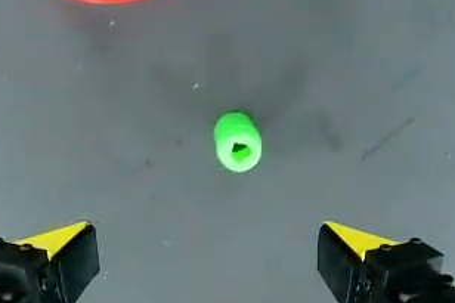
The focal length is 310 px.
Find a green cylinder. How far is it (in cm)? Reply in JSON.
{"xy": [235, 142], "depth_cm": 16.8}
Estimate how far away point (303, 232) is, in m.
0.230
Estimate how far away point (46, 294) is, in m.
0.064
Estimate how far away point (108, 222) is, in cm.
23.1
